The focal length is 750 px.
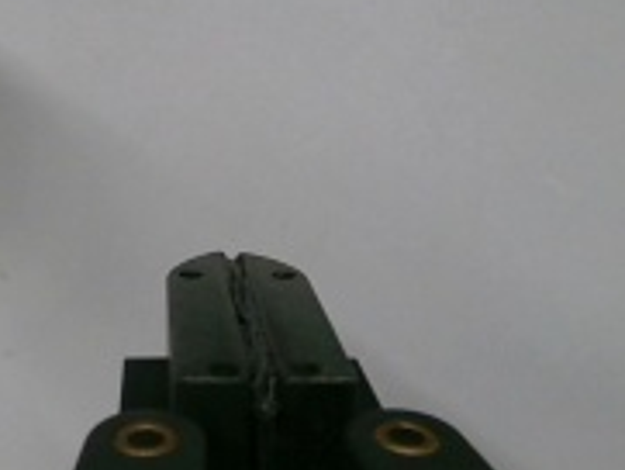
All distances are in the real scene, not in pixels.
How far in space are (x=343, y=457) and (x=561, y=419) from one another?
112 millimetres

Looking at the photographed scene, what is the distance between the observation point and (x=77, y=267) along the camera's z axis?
6.93 inches

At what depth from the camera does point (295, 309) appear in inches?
3.51

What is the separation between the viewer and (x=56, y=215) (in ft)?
0.60

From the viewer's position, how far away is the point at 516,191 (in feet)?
0.66

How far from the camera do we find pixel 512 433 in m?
0.17

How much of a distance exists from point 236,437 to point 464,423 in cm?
10.2

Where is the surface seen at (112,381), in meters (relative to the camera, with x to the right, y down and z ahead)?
(-0.045, 0.033, 0.163)

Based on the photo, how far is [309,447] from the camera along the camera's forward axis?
0.246 feet

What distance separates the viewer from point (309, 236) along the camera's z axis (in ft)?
0.61

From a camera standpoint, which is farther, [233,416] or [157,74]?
[157,74]

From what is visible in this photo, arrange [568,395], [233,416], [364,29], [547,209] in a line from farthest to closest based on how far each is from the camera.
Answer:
[364,29] > [547,209] > [568,395] > [233,416]

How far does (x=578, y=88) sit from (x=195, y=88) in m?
0.10

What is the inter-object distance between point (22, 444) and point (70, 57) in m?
0.11

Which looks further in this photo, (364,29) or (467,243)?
(364,29)

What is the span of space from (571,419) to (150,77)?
13.5 centimetres

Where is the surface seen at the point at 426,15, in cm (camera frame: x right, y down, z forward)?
(3.1, -6.3, 22.8)

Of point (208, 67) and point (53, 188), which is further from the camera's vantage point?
point (208, 67)

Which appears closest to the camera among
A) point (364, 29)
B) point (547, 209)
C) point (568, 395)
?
point (568, 395)

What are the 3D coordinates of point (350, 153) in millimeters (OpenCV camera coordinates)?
(9, -21, 201)

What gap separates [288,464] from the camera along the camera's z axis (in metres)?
0.07

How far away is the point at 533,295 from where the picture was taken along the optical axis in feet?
0.61

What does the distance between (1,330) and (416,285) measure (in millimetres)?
98
